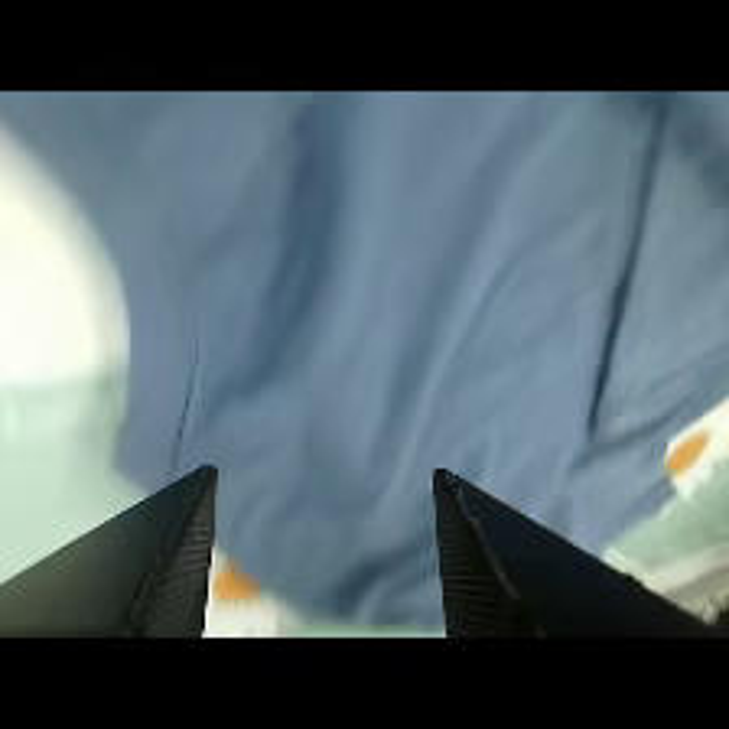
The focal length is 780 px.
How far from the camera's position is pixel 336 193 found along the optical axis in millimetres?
266

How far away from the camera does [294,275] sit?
0.907ft

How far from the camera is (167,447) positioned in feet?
0.962

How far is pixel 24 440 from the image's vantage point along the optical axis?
261mm

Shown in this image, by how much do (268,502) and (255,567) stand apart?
0.134 ft

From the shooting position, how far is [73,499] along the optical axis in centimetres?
28.5

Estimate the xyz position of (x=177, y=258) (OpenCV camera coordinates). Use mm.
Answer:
(-52, -38, 250)

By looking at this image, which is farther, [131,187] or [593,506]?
[593,506]

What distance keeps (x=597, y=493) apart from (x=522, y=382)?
142 millimetres

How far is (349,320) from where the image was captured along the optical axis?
302 mm

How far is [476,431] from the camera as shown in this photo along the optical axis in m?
0.386

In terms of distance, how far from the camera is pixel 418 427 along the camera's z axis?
361mm

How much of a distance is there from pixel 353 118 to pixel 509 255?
0.104 meters

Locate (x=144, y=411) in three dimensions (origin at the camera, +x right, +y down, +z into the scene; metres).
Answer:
(-0.069, 0.012, 0.279)

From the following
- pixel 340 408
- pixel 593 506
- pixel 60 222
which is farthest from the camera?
pixel 593 506

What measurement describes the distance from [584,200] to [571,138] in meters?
0.032

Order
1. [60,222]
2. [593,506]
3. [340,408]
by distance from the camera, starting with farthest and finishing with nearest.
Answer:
1. [593,506]
2. [340,408]
3. [60,222]

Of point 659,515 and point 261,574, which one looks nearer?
point 261,574

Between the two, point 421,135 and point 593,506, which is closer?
point 421,135

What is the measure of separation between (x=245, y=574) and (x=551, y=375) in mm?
178

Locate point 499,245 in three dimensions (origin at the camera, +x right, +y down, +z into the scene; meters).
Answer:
(0.065, -0.054, 0.319)

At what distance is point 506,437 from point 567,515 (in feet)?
0.363

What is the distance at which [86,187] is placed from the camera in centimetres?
22.2
